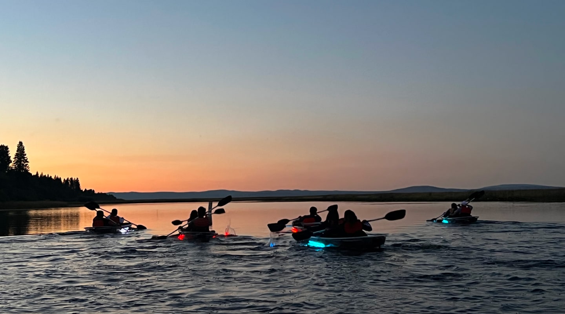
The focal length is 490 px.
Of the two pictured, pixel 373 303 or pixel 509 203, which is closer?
pixel 373 303

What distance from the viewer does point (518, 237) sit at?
24250 millimetres

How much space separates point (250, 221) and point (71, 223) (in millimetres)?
16132

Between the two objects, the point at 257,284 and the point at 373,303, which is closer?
the point at 373,303

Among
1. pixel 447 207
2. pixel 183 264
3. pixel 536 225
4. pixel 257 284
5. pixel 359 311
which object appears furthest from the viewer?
pixel 447 207

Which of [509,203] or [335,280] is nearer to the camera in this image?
[335,280]

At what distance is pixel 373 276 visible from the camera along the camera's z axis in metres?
14.9

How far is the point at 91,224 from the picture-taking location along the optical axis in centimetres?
4450

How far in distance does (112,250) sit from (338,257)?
1051 cm

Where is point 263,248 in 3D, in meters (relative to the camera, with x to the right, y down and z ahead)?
(-0.88, 4.22, 22.75)

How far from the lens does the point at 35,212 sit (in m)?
73.1

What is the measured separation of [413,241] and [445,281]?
10260 mm

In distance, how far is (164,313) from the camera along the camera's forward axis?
420 inches

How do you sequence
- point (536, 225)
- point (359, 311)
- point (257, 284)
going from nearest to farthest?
point (359, 311) < point (257, 284) < point (536, 225)

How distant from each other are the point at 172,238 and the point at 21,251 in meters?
7.65

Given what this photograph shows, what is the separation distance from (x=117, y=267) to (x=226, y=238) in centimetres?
1069

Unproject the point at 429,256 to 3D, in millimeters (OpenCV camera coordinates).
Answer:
(5543, 3748, 18609)

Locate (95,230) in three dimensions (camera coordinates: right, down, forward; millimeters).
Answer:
(-11883, 4641, 31203)

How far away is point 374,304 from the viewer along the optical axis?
1125 centimetres

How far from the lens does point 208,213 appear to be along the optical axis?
2950 cm

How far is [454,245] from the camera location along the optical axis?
21906 millimetres

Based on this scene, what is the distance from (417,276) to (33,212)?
74011mm

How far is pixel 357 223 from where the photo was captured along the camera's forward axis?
21.0 m
